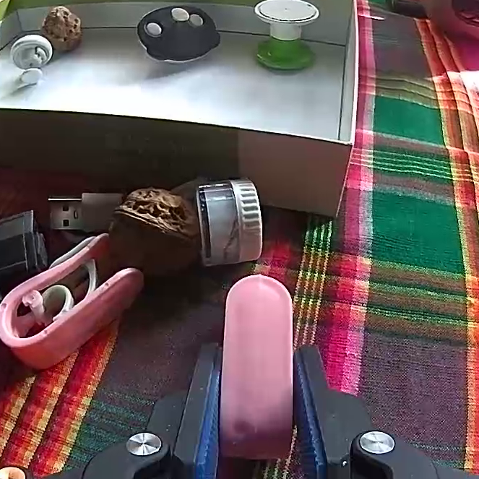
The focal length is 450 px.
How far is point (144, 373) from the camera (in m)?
0.13
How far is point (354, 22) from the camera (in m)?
0.21
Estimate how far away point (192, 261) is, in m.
0.14
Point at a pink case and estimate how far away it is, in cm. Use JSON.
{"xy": [258, 308], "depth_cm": 11.4}
